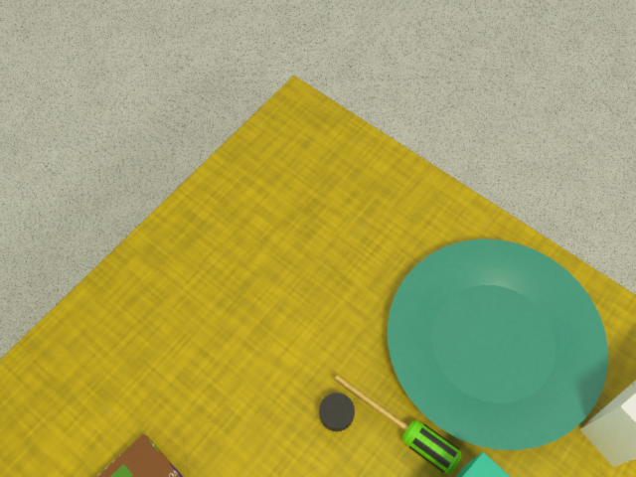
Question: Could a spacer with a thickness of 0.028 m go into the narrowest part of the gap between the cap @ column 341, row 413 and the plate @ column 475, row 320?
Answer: yes

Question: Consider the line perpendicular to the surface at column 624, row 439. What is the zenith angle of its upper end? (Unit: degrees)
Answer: 90°

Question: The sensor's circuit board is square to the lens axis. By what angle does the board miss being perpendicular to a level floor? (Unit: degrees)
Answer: 64°

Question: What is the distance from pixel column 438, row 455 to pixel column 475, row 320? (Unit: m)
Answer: 0.140 m

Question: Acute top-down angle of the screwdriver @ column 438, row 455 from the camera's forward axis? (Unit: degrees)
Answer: 53°

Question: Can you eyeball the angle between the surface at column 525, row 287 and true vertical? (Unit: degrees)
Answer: 69°

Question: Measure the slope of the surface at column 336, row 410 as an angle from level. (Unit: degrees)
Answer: 0°

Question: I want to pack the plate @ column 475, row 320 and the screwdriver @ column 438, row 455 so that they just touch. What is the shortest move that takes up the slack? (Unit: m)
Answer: 0.005 m

